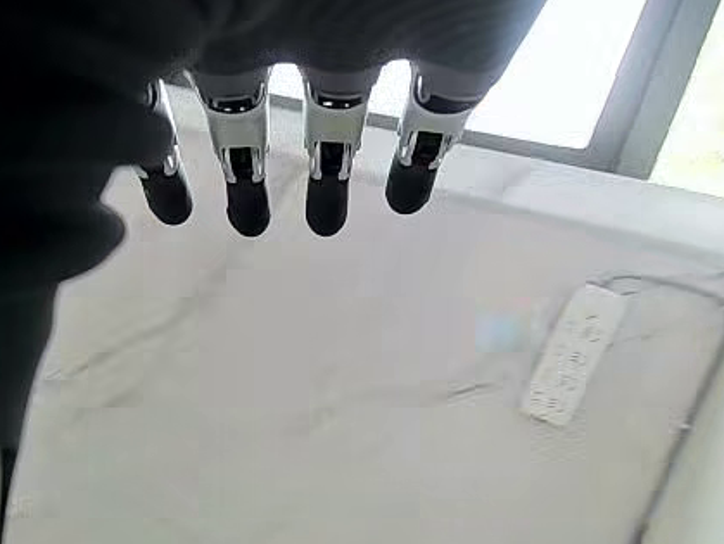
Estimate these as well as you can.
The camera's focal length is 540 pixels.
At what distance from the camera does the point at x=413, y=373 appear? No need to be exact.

83 cm.

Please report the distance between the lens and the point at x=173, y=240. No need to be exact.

85 cm.

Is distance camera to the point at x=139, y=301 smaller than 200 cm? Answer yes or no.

Yes.

